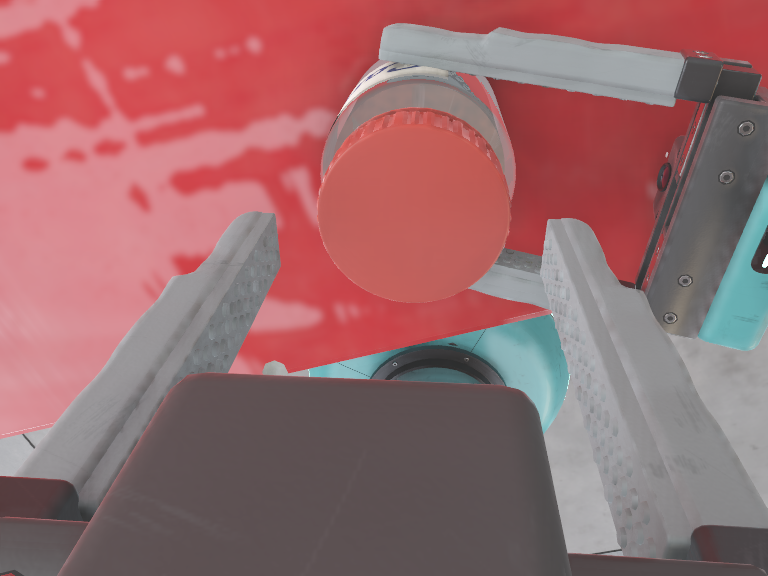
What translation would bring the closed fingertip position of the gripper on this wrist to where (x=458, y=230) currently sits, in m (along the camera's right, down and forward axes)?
(0.015, -0.005, 0.012)

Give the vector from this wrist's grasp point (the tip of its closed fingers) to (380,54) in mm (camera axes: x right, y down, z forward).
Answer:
(-8, -70, 46)

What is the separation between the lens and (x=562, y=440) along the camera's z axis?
134.3 centimetres

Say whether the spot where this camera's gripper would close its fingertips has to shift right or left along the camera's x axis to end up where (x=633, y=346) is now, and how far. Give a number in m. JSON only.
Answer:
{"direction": "right", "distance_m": 0.038}

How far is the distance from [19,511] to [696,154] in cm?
19.7

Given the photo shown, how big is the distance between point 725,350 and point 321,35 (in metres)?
1.188

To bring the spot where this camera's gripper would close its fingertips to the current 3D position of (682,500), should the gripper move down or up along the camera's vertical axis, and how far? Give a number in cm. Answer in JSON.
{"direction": "down", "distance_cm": 4.0}

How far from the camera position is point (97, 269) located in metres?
0.330

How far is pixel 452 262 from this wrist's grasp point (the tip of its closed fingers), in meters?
0.023

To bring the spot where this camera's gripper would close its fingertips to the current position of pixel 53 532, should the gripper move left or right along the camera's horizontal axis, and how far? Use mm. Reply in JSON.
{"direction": "left", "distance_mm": 42}

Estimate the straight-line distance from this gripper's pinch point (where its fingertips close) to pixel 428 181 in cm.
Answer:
2.0

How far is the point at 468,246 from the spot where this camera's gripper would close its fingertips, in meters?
0.024

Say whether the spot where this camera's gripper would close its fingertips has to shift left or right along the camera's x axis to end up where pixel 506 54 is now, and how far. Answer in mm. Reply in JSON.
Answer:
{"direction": "right", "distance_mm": 34}

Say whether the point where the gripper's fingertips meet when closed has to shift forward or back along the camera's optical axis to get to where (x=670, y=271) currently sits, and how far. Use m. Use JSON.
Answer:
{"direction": "forward", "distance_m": 0.037}

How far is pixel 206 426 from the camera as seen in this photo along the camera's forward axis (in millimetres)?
46

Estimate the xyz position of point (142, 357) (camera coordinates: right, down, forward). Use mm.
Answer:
(-43, 12, 107)

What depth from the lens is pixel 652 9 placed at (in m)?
0.246

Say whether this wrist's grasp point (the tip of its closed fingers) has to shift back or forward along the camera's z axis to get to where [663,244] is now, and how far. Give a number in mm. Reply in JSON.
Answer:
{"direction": "forward", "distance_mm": 39}

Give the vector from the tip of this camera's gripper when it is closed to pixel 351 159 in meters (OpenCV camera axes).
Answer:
(-0.016, -0.024, 0.004)

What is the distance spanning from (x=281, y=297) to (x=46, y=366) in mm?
160
